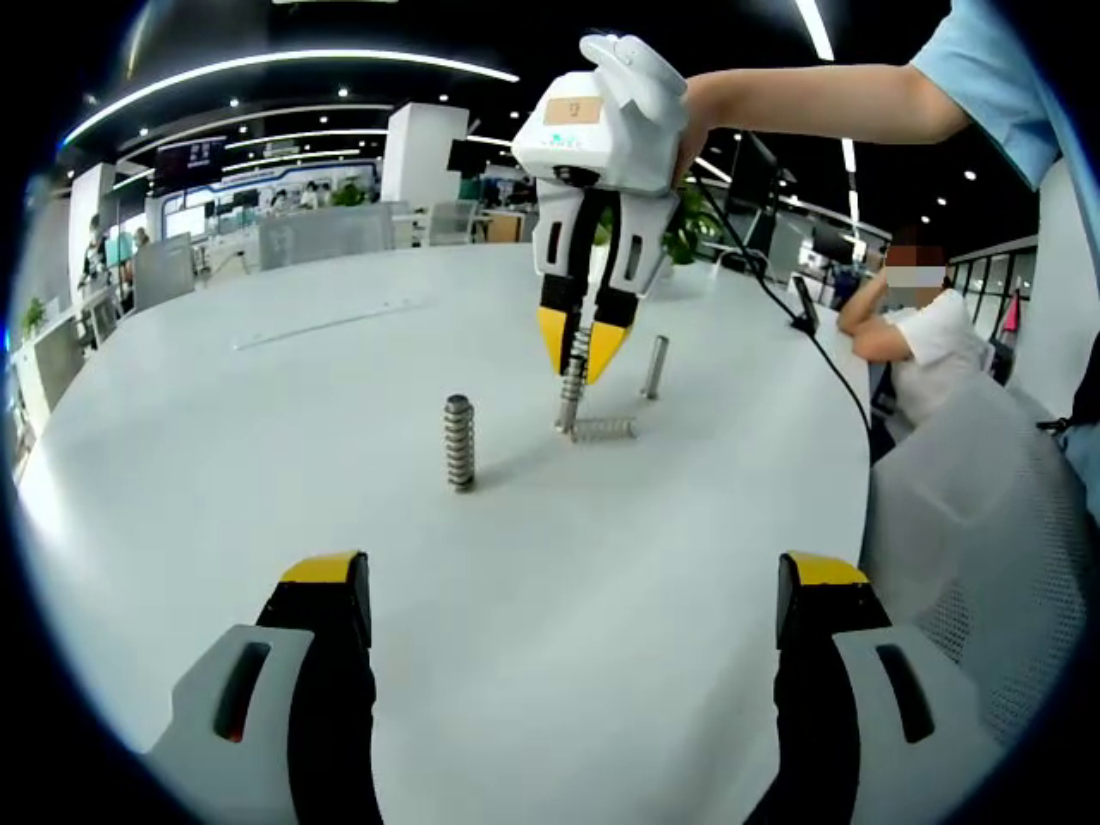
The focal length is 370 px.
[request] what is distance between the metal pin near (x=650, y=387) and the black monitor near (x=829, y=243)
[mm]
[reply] 5485
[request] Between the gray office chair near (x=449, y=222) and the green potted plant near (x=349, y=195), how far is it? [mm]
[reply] 962
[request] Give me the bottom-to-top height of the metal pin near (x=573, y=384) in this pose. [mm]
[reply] 55
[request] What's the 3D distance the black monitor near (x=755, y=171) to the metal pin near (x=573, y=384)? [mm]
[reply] 1938
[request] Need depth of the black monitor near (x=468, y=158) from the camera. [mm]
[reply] 3171
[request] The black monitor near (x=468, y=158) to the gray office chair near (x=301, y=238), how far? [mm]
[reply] 3231
